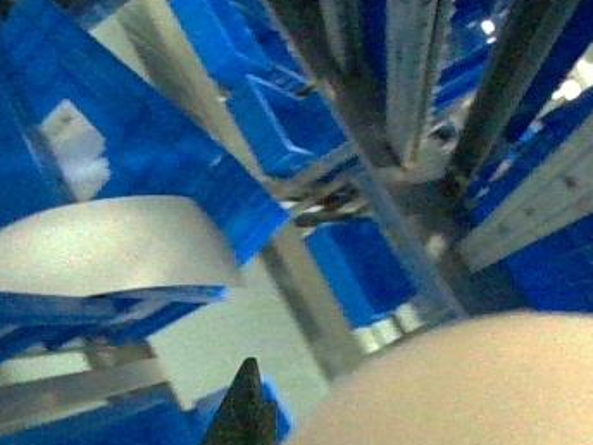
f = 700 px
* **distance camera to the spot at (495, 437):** 2.7 in
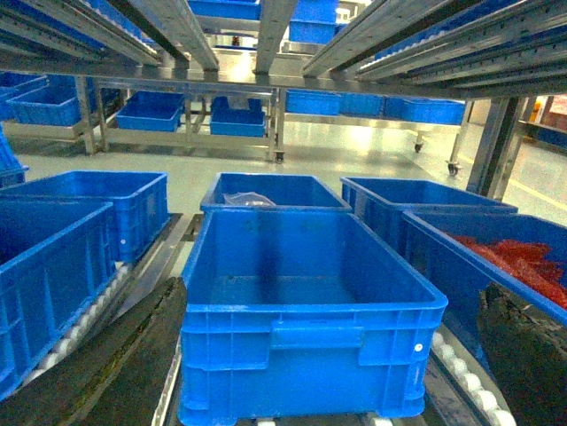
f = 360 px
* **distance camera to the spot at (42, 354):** 20.5 in
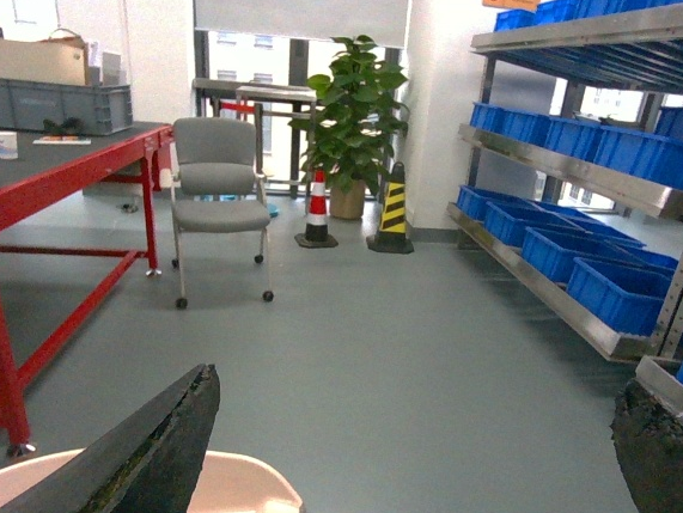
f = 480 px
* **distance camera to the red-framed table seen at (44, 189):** 62.5 in
